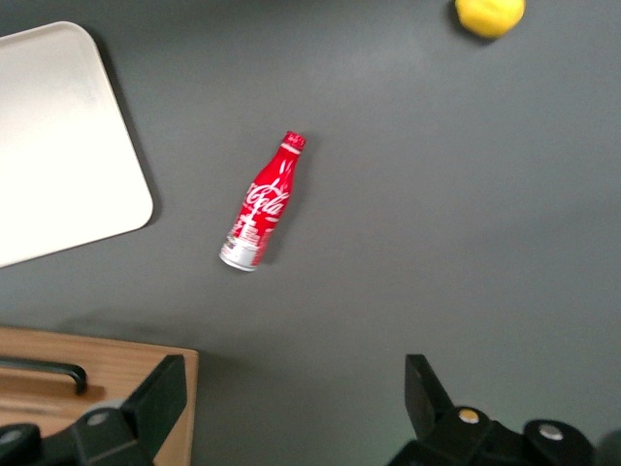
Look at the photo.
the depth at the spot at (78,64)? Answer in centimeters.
47.5
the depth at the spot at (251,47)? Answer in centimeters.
47.9
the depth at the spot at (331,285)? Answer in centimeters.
54.2
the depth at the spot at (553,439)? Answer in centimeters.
8.5
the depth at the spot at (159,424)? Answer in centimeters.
11.8
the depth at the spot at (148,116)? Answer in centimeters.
49.1
